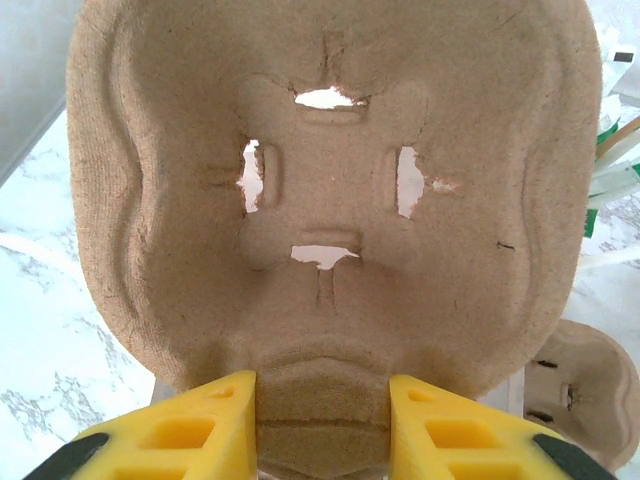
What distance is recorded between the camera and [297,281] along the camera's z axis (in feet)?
0.36

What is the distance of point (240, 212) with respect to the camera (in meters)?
0.12

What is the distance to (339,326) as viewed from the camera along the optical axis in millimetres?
93

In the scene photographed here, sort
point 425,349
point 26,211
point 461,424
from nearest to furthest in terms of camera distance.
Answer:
point 461,424 < point 425,349 < point 26,211

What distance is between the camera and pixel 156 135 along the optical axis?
7.9 cm

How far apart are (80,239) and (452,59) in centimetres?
9.0

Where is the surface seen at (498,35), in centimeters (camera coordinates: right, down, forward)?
(3.7, -4.3, 8.2)

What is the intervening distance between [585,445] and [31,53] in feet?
2.41

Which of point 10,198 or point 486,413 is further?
point 10,198

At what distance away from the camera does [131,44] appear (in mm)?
75

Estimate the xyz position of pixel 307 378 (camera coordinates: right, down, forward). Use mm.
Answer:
(-3, 29, 85)

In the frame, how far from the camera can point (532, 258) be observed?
0.09m

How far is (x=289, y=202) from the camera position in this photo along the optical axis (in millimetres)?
115

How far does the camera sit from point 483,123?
0.299 ft

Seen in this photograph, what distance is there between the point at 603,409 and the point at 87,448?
1.214ft

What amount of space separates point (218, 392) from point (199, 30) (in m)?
0.08

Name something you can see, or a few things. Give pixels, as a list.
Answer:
- cup carrier (330, 159)

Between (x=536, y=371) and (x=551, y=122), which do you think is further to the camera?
(x=536, y=371)
